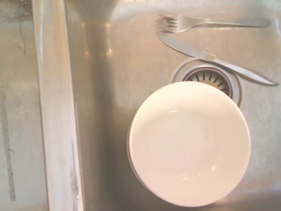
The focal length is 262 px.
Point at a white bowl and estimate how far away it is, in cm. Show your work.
Pixel: (188, 143)
Edges: (138, 109), (241, 178)
Size in the image = sqrt((241 - 138)^2 + (178 - 109)^2) = 124 px
Real size ≈ 15.8 cm
Depth = focal length * real size / size in the image = 262 * 15.8 / 124 = 33.4 cm
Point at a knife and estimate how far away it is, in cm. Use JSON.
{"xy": [215, 59], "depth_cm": 45.2}
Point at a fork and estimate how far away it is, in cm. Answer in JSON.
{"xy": [206, 21], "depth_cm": 45.5}
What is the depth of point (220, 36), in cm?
45.6
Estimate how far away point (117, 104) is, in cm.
43.6
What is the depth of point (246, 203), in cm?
43.9
